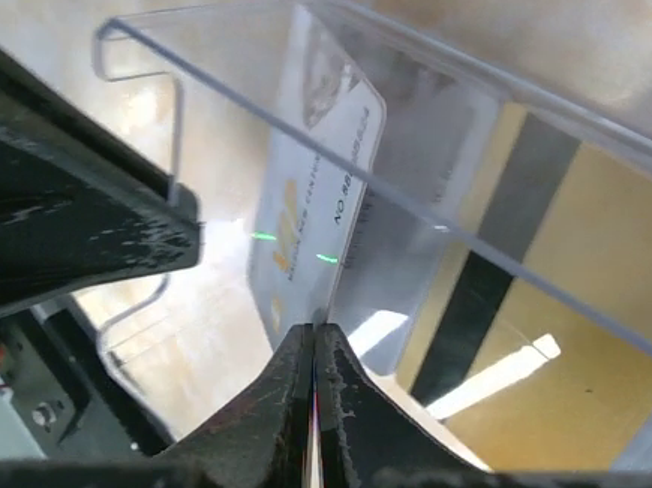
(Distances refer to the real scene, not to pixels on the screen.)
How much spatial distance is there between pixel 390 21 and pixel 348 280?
6.7 centimetres

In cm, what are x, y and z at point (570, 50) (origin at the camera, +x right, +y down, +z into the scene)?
(4.8, -3.8, 12.7)

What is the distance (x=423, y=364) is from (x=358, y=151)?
0.060 m

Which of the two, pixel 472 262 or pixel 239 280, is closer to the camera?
pixel 472 262

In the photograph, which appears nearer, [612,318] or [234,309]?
[612,318]

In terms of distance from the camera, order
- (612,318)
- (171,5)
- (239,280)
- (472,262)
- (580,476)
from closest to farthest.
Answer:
(580,476) < (612,318) < (472,262) < (171,5) < (239,280)

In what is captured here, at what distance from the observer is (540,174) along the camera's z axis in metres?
0.133

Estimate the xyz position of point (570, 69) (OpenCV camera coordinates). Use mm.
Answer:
(49, -35, 129)

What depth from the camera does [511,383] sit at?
15.4 centimetres

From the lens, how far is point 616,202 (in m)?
0.125

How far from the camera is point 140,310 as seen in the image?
280mm

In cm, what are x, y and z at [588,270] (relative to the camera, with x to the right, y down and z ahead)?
(5.3, 0.5, 13.0)

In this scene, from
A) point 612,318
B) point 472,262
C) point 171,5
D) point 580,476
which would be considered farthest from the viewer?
point 171,5

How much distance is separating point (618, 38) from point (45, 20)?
0.206 meters

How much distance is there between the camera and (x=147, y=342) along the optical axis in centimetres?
28.6

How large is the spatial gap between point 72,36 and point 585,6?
0.601 ft

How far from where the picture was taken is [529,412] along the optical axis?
0.503ft

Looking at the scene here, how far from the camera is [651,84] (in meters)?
0.120

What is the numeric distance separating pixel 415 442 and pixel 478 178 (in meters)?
0.073

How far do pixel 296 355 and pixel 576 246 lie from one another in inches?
2.39

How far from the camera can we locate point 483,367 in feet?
0.519

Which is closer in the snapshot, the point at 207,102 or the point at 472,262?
the point at 472,262

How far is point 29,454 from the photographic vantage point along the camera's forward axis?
17.23 inches
